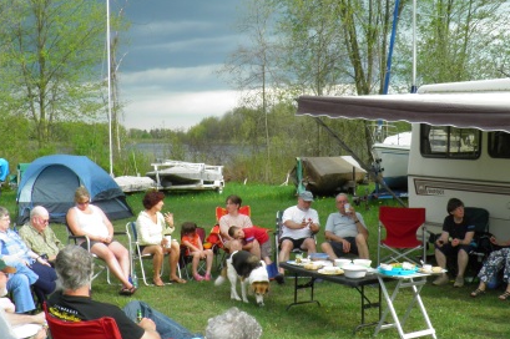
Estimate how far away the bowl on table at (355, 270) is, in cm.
553.9
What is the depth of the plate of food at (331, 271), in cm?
573.8
